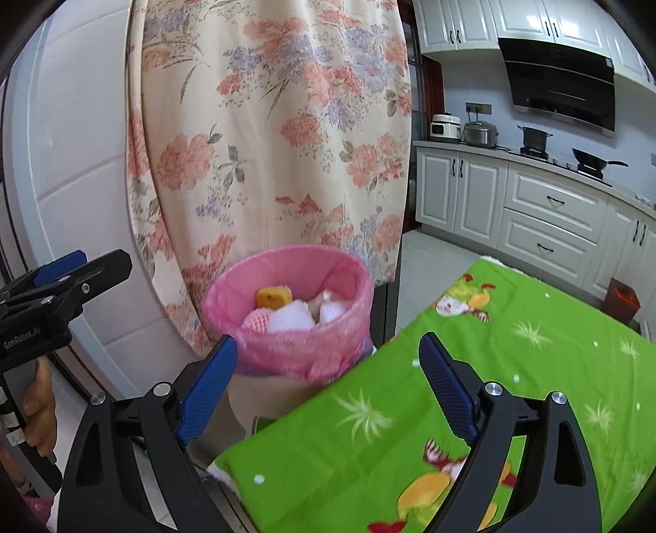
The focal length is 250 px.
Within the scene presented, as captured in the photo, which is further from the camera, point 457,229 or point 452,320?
point 457,229

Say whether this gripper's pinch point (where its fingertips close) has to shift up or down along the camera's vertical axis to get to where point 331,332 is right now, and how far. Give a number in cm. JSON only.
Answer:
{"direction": "down", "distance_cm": 2.8}

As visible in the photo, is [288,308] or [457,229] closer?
[288,308]

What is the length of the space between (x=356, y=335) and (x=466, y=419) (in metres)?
0.233

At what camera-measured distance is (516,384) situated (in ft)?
0.751

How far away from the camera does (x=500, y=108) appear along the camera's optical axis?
1.395m

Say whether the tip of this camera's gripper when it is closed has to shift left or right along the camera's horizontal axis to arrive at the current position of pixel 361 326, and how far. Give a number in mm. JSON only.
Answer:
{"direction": "right", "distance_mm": 37}

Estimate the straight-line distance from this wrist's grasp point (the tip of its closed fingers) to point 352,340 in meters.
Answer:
0.169

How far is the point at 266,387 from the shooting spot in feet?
1.025

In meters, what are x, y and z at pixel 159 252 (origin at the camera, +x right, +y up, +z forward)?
(-0.283, 0.031, 0.350)

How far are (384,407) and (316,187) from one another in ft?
1.326

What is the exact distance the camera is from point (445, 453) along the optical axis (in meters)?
0.185

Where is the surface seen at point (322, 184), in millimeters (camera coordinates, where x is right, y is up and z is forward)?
(-15, 171, 482)

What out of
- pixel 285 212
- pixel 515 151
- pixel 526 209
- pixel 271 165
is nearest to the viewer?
pixel 271 165

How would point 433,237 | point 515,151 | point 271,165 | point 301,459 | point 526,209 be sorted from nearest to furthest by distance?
point 301,459
point 271,165
point 526,209
point 515,151
point 433,237

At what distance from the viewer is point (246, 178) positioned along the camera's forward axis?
435mm

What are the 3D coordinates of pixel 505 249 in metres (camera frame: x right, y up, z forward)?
(1.221, 0.153, 1.450)

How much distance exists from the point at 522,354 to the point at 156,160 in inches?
24.62

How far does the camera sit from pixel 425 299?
134.8 cm

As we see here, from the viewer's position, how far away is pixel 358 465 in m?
0.193

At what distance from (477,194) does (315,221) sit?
1.494 m

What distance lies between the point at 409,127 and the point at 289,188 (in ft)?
1.305

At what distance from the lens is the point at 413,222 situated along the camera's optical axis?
7.090 feet

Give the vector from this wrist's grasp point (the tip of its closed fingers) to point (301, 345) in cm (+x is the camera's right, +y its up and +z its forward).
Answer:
(-3.0, -3.9, 11.9)

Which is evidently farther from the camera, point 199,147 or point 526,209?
point 526,209

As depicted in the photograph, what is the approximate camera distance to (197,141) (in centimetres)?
32.4

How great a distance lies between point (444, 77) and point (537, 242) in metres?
1.699
